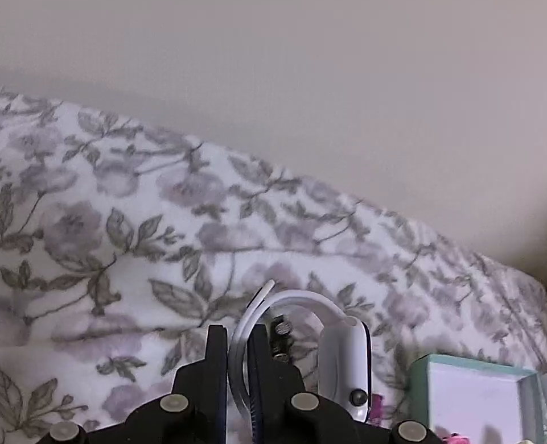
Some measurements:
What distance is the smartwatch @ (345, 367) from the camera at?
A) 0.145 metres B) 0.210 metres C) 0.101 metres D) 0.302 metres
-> C
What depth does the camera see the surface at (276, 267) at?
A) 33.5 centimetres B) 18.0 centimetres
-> A
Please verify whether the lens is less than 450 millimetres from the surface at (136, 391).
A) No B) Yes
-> B
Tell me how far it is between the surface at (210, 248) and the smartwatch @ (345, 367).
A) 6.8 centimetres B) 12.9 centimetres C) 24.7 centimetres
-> C
